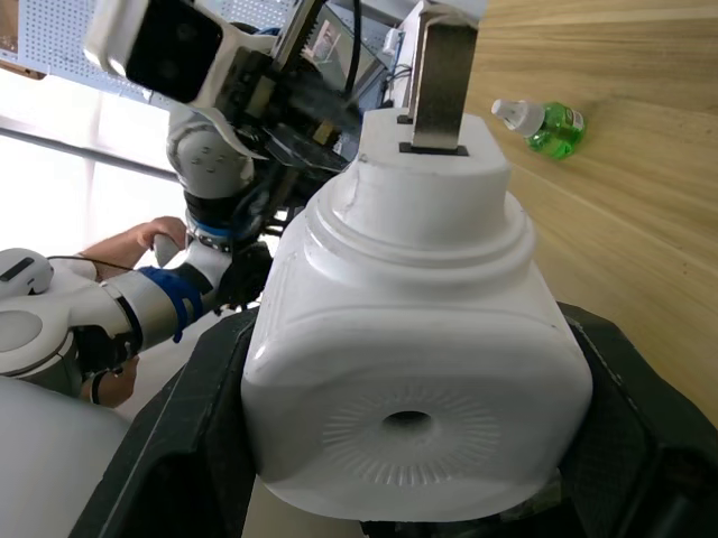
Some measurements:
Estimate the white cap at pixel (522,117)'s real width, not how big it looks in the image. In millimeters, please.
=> Somewhere near 24 mm.
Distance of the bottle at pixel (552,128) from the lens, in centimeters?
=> Roughly 38 cm.
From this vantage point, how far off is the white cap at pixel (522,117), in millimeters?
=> Maybe 370 mm.
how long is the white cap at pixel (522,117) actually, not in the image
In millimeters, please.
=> Around 45 mm long.
